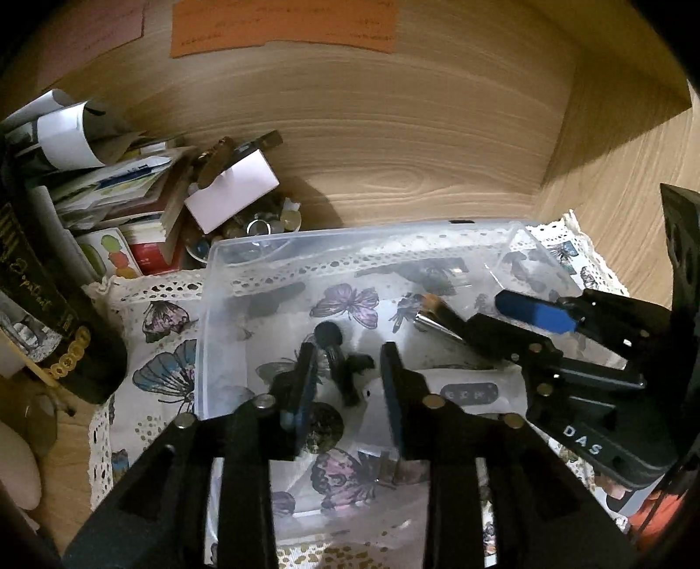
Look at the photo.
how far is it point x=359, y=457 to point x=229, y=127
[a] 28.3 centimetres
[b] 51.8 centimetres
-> a
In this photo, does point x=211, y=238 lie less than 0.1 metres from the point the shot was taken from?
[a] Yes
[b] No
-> b
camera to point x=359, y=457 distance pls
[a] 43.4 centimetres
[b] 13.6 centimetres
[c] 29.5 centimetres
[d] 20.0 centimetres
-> b
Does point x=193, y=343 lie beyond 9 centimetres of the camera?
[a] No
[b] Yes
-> b
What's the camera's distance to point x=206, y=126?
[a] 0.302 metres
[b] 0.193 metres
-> b
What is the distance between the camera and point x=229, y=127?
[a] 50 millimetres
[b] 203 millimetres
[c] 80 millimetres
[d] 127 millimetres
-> b
